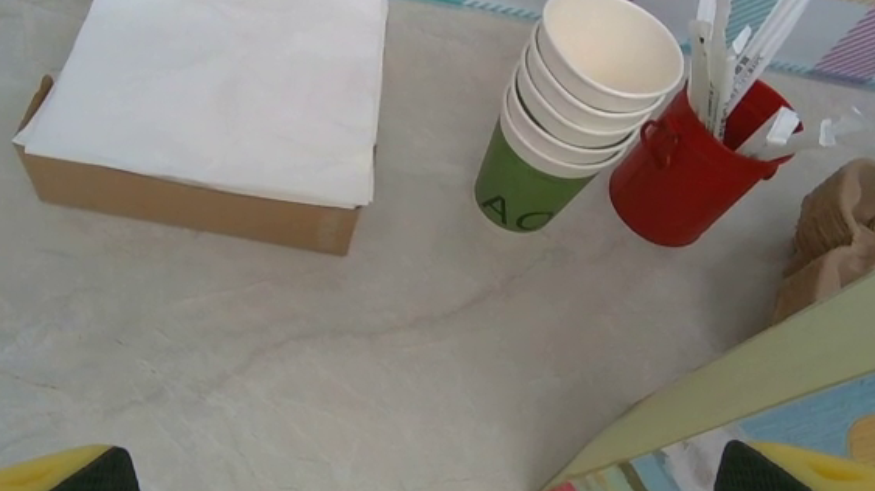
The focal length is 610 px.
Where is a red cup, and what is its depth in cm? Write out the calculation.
Location: (681, 177)
Endpoints: (663, 111), (737, 200)
Size in pixels = sqrt((737 - 663)^2 + (200 - 111)^2) = 116 px
Actual size: about 8.6 cm
Distance = focal length * actual size / size in pixels = 610 * 8.6 / 116 = 45.2 cm
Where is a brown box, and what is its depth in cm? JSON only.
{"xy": [62, 182], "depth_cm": 37.4}
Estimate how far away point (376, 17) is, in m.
0.472
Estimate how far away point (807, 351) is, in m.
0.226
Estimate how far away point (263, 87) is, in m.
0.412
